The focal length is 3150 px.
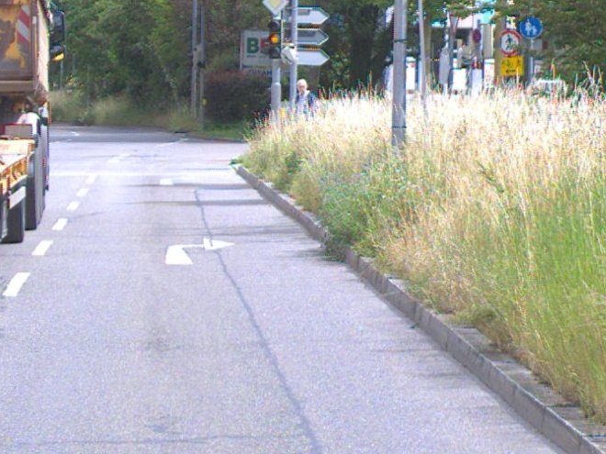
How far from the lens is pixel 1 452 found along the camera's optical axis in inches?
528

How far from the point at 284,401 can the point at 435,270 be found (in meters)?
6.11

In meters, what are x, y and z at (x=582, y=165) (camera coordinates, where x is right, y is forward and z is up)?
(1.59, 17.95, 0.35)

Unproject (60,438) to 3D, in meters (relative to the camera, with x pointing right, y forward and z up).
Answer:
(-1.07, 13.83, -0.92)

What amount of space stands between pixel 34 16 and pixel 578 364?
2029 centimetres

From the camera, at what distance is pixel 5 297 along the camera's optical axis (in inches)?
915

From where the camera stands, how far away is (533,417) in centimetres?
1451

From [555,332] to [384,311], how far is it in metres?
6.82

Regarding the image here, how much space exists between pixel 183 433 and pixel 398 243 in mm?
11895

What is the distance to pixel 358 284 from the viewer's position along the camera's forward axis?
24.6m

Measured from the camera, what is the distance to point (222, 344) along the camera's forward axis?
19.0m

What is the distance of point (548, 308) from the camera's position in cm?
1536

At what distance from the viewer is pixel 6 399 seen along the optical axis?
51.6 ft

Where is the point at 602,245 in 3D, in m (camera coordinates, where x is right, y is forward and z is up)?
(1.51, 15.88, -0.09)

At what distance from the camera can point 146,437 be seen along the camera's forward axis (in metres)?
13.9

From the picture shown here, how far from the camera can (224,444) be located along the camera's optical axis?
44.7ft

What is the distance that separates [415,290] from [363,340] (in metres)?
3.04
